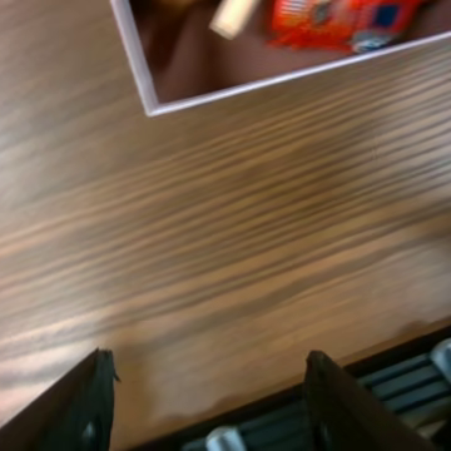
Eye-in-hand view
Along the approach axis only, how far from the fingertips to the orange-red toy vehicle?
186mm.

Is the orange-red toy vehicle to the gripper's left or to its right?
Right.

